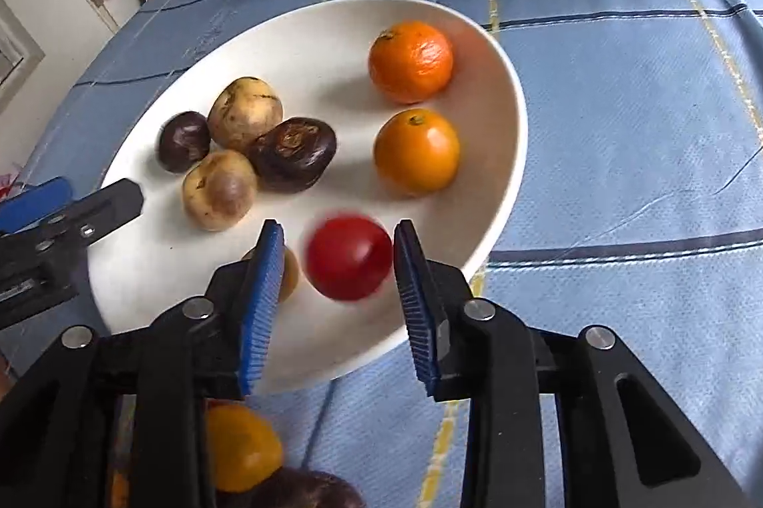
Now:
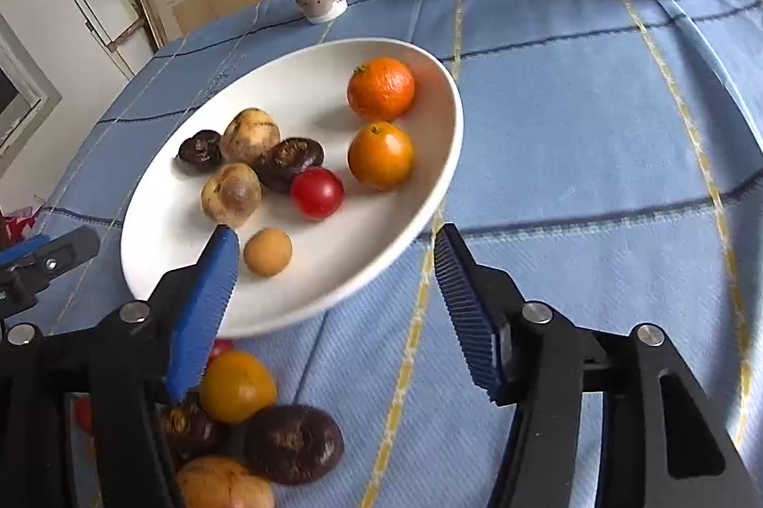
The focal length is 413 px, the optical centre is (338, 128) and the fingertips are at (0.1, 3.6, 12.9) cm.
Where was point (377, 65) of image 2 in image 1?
[408, 31]
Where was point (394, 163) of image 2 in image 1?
[436, 161]
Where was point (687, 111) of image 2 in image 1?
[759, 117]
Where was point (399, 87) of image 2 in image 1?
[436, 60]
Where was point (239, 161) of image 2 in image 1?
[231, 147]
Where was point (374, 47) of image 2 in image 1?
[399, 8]
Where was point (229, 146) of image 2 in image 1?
[222, 123]
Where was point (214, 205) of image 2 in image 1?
[197, 204]
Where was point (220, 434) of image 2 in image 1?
[220, 502]
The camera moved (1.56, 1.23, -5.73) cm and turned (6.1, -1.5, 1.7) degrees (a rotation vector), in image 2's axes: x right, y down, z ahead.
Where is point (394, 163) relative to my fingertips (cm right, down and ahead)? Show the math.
In image 1: (436, 161)
Lens distortion: small
Corrected for the turn = (436, 161) rotated by (-6.1, 1.5, -1.7) degrees = (451, 203)
Shift in x = 451 − 394 = 57 px
Pixels from centre = 451 − 338 = 113 px
Depth = (focal length × move right − pixels from centre × move ahead) ÷ shift = (413 × 1.56 − 113 × (-5.73)) ÷ 57 = (644.28 − (-647.49)) ÷ 57 = 1291.77 ÷ 57 = 22.7 cm
Right of the camera = (x − centre x) × depth ÷ focal length = (394 − 338) × 22.7 ÷ 413 = 3.1 cm
Down from the camera = (y − centre y) × depth ÷ focal length = (163 − 128) × 22.7 ÷ 413 = 1.9 cm
From the fingertips = (right, down, depth) − fingertips = (3.1, 1.9, 22.7) − (0.1, 3.6, 12.9) = (3.0, -1.7, 9.8) cm
Between the fingers? no
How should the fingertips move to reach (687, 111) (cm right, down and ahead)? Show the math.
In image 1: (759, 117)
Lens distortion: too large to triangulate
Estimated depth ≈ 18.1 cm
Right of the camera ≈ 21.0 cm
Down from the camera ≈ -1.1 cm
From the fingertips = (right, down, depth) − fingertips = (21.0, -1.1, 18.1) − (0.1, 3.6, 12.9) = (20.9, -4.7, 5.2) cm
Between the fingers? no
